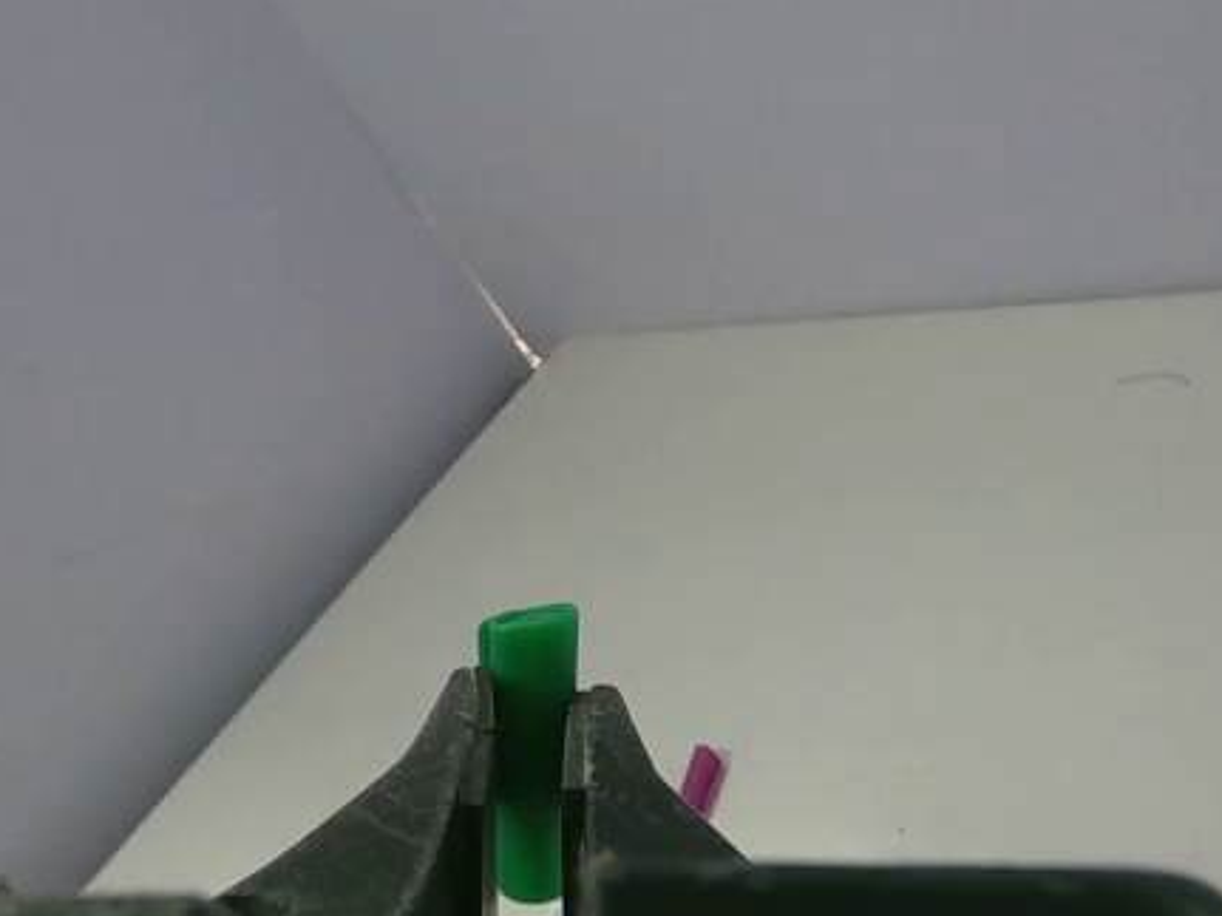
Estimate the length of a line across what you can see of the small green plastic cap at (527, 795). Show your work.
Real span ≈ 3.7 cm
Endpoints: (527, 608), (527, 903)
Apparent span = 903 − 608 = 295 px
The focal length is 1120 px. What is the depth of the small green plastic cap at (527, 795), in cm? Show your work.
Depth = focal length × real span ÷ apparent span = 1120 × 3.7 ÷ 295 = 14.0 cm
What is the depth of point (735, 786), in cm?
49.5
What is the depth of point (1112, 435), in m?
0.529
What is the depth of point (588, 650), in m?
0.620
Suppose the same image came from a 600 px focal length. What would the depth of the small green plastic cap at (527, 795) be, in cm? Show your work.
Depth = focal length × real span ÷ apparent span = 600 × 3.7 ÷ 295 = 7.5 cm
